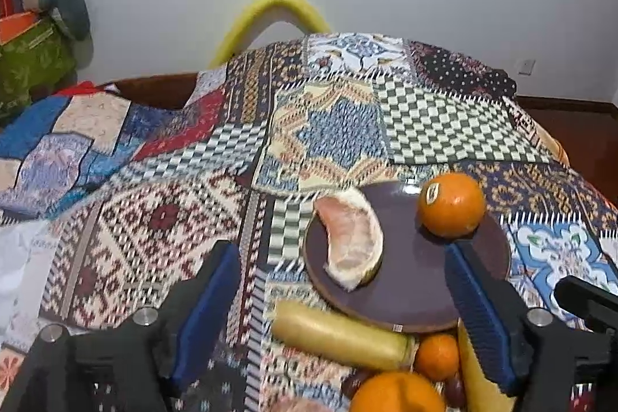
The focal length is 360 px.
the peeled pink pomelo segment @ x=351, y=223 camera range = 33 centimetres
the large orange @ x=451, y=205 distance from viewpoint = 32 centimetres
the peeled pink pomelo segment @ x=351, y=223 aperture needed = 5 centimetres
nearer to lens (the dark brown plate @ x=406, y=296 / the patchwork cloth @ x=428, y=127) = the dark brown plate
